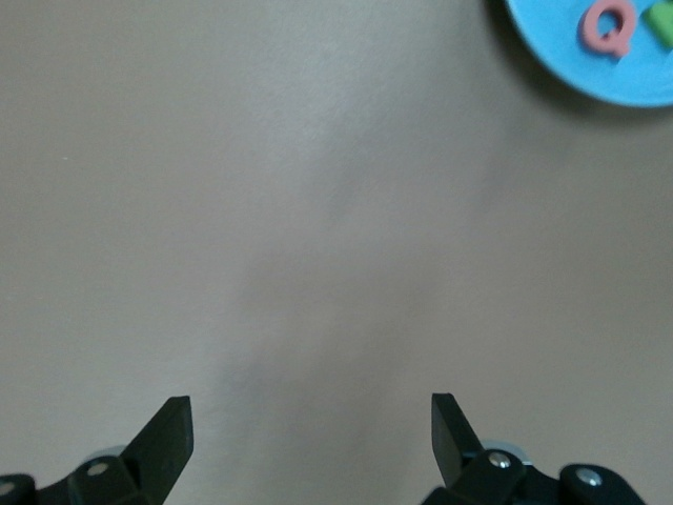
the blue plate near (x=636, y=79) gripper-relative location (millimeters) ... 210 right, 163 up, 122 forward
